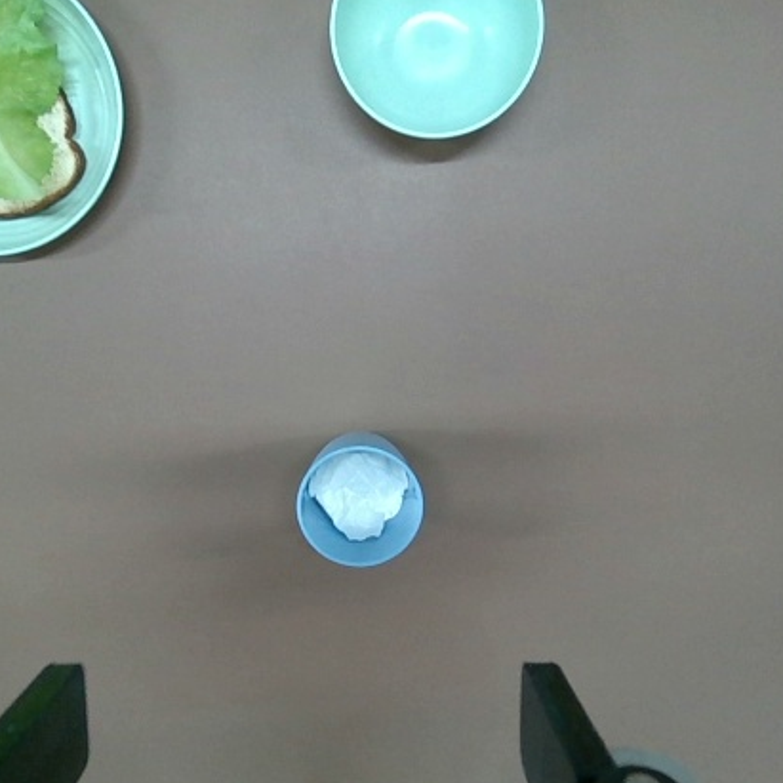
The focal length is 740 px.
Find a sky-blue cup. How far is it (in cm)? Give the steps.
Pixel: (370, 553)
Endpoints: (320, 451), (398, 555)
Apparent size = sqrt((398 - 320)**2 + (555 - 451)**2) = 130 px
True size ~ 8.8 cm
Distance from the camera = focal length * true size / apparent size = 740 * 8.8 / 130 = 50.1 cm
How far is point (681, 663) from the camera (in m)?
0.592
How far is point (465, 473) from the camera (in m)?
0.568
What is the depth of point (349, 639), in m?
0.590
